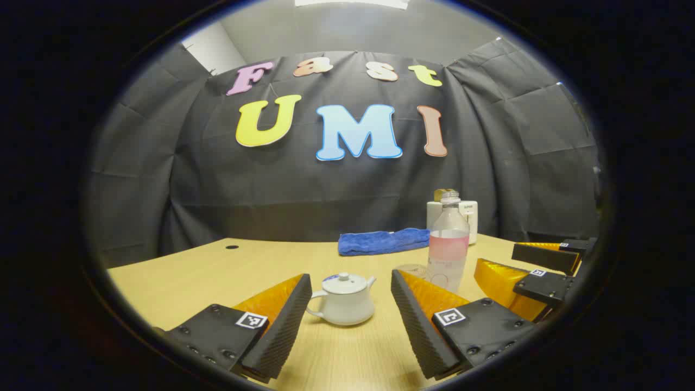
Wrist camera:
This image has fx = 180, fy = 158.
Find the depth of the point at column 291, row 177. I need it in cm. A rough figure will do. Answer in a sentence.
Along the camera's viewing axis, the point at column 291, row 177 is 75cm out.

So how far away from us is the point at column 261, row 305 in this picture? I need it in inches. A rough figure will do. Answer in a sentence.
The point at column 261, row 305 is at a depth of 3in.

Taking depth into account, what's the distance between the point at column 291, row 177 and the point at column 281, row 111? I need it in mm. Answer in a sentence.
The Euclidean distance from the point at column 291, row 177 to the point at column 281, row 111 measures 424mm.

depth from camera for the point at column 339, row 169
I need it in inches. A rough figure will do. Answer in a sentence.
The distance between the lens and the point at column 339, row 169 is 30in.

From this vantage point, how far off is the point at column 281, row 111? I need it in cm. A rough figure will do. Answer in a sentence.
Along the camera's viewing axis, the point at column 281, row 111 is 74cm out.

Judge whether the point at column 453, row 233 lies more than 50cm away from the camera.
Nope.

